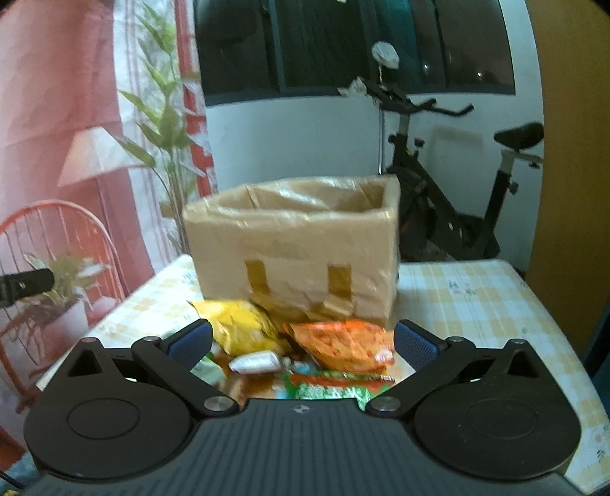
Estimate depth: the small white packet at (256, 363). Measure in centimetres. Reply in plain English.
From the viewpoint of this photo, the small white packet at (256, 363) is 30.1 cm away.
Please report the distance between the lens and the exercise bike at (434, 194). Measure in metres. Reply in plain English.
From the viewpoint of this photo, the exercise bike at (434, 194) is 1.231 m away.
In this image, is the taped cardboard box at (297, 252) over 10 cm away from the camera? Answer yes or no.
yes
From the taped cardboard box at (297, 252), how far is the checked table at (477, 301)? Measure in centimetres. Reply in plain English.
distance from the taped cardboard box at (297, 252) to the checked table at (477, 301) is roughly 36.5 cm
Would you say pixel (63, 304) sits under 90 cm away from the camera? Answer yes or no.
yes
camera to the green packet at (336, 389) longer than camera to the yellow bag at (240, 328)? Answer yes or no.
no
